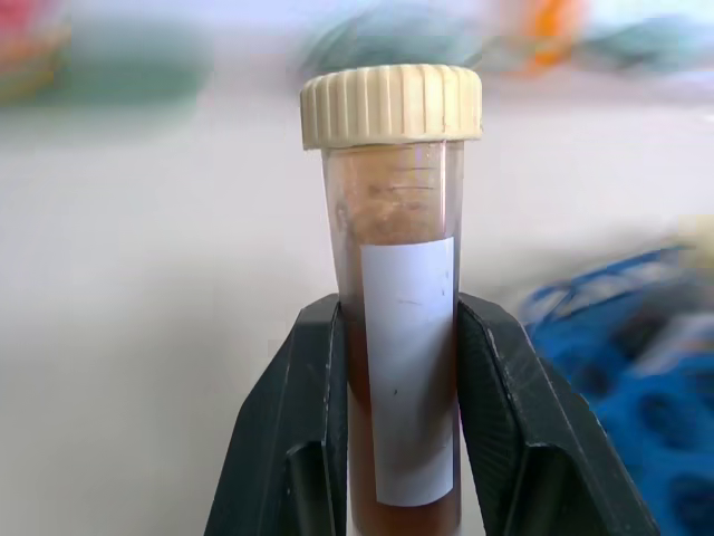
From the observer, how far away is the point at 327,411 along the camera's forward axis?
0.062 meters

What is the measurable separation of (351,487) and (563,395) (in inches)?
2.09

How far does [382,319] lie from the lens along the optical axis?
7.8 centimetres

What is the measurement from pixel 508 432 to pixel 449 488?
0.036 m

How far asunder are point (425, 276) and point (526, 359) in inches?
0.82

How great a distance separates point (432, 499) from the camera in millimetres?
87

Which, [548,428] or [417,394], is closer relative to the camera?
[548,428]

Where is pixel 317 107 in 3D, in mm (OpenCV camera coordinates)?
(-7, -27, 73)

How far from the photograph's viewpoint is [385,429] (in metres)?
0.083

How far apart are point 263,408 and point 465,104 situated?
0.059 meters

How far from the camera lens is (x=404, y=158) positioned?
0.072m

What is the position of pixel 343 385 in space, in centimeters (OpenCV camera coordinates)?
(-0.3, 2.1, 7.7)

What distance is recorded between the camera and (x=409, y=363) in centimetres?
7.9

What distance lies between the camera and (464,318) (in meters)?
0.081

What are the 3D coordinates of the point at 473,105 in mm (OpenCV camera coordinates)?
(20, -28, 76)

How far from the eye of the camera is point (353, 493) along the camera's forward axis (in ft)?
0.309

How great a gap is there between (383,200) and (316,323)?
0.082 ft

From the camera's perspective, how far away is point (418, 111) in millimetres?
70

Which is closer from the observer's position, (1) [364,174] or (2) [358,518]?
(1) [364,174]

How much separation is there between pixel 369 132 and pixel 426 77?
0.013 meters
